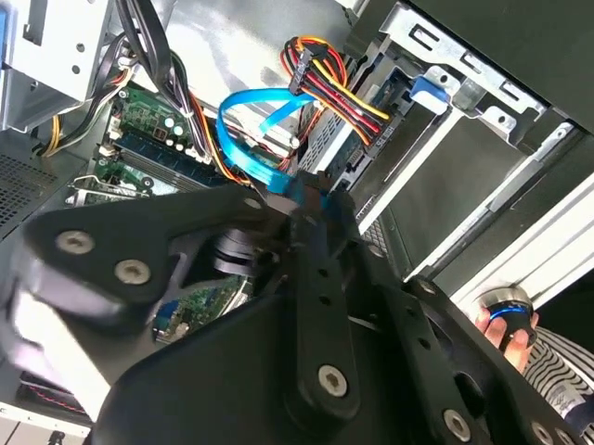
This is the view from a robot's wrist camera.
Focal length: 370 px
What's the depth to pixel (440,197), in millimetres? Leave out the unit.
260

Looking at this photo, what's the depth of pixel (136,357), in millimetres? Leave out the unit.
66

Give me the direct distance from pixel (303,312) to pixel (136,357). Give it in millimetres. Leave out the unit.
32

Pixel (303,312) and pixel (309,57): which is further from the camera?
pixel (309,57)

